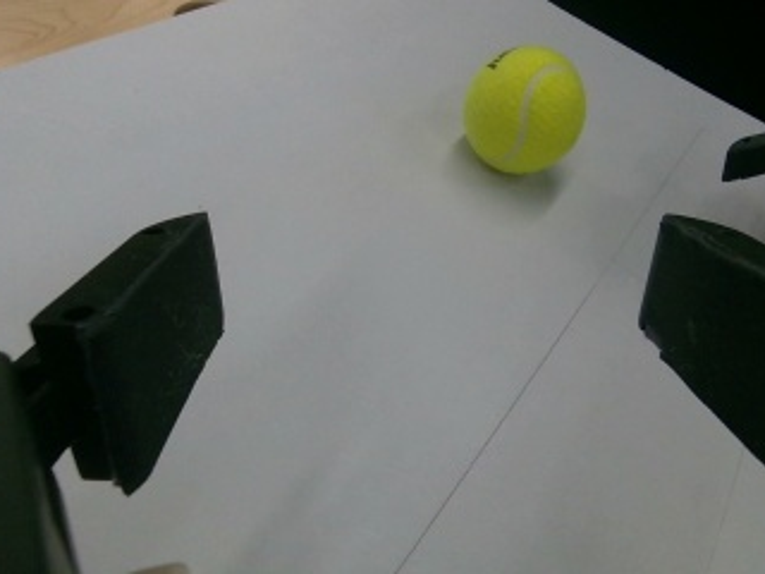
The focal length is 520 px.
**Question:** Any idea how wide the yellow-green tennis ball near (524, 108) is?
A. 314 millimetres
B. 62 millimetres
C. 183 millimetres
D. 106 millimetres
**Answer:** B

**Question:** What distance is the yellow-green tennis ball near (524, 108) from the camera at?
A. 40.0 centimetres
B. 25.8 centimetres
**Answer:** B

